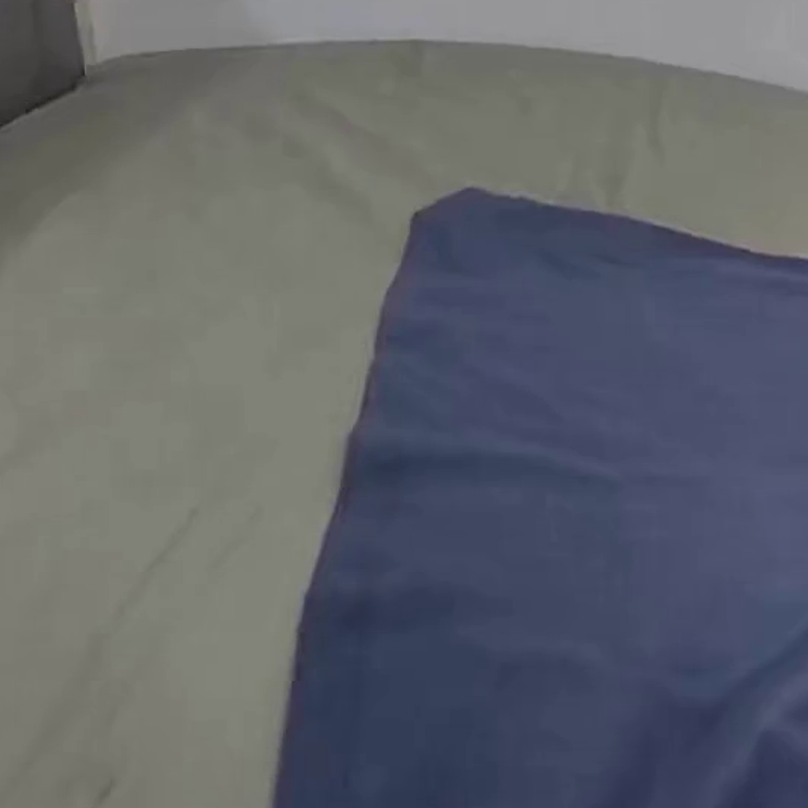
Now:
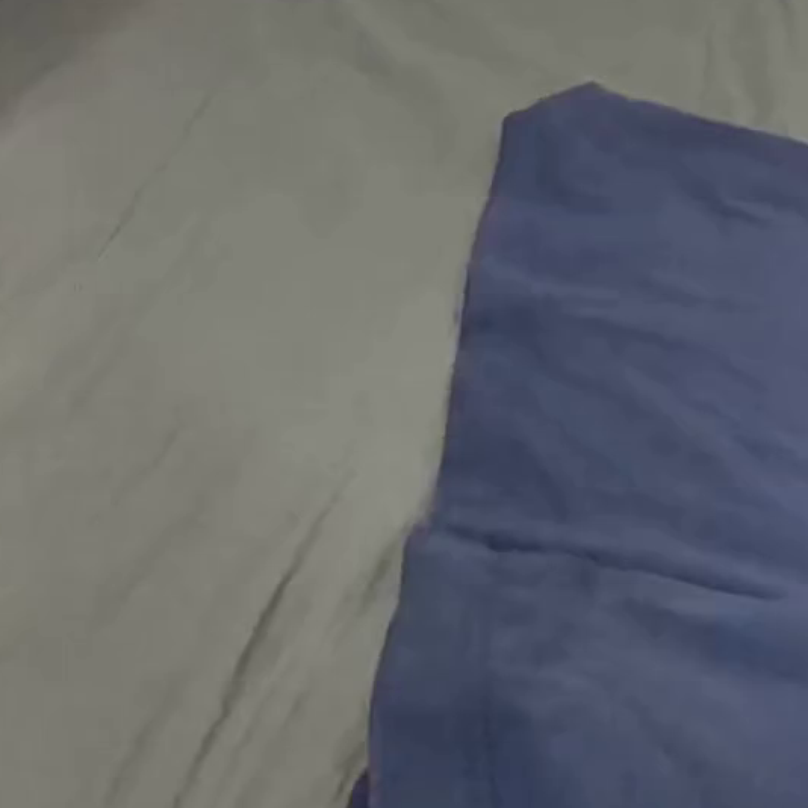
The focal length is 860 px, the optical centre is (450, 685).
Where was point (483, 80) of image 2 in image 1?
[401, 192]
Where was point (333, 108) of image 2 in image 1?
[289, 216]
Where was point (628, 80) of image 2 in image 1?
[509, 189]
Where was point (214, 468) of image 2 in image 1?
[213, 424]
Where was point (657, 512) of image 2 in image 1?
[495, 436]
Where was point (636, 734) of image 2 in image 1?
[473, 539]
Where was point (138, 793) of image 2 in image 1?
[165, 581]
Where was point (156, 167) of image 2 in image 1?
[163, 256]
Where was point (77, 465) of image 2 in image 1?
[122, 425]
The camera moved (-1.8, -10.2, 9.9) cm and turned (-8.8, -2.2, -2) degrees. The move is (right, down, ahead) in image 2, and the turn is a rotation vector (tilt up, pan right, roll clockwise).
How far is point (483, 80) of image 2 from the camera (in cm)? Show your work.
Match in image 1: (401, 192)
Lens distortion: too large to triangulate
Depth by eye ~ 34.2 cm
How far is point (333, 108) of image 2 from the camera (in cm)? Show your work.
Match in image 1: (289, 216)
Lens distortion: too large to triangulate
Depth by eye ~ 32.3 cm
